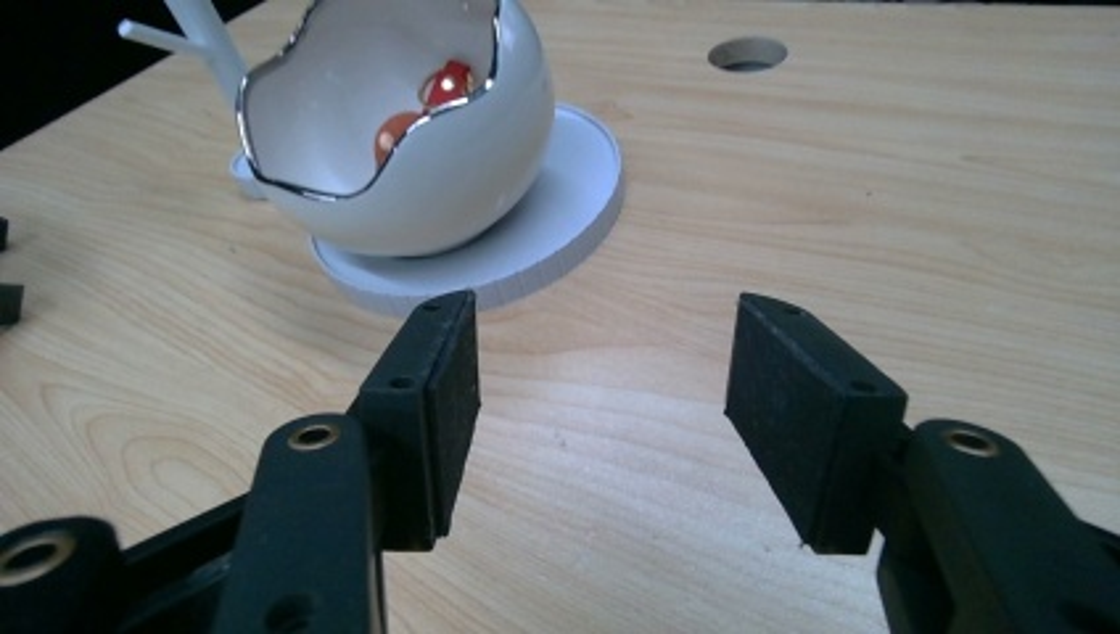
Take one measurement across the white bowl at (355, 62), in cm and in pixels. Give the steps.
Actual size ≈ 13.2 cm
Edge pixels: (241, 128), (548, 128)
Size in pixels = 548 - 241 = 307 px
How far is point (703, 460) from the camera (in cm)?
19.3
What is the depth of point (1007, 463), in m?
0.06
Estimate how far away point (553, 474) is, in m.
0.20
